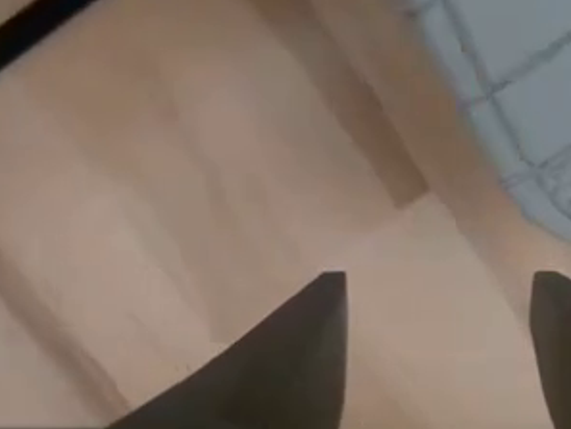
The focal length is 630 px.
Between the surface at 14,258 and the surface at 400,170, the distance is 133 millimetres.
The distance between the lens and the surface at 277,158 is 202 millimetres.
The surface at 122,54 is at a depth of 203 millimetres.
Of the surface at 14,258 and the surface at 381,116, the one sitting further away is the surface at 14,258.
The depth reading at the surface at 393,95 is 190 millimetres.
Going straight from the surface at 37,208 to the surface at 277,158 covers 82 millimetres.
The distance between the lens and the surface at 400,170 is 195 millimetres.
